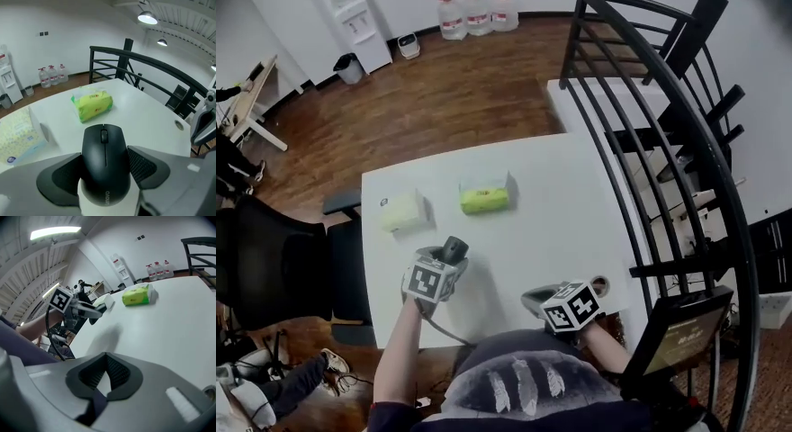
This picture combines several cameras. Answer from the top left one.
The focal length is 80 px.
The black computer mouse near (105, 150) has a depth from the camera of 0.09 metres.
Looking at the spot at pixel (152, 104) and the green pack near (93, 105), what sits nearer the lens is the green pack near (93, 105).
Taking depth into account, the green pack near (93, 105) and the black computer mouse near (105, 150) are 0.16 metres apart.
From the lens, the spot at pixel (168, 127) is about 0.29 metres away.
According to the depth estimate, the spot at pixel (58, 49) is 1.54 metres from the camera.
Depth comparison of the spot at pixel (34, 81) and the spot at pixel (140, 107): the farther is the spot at pixel (34, 81).
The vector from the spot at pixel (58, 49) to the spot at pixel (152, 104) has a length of 2.51 metres.
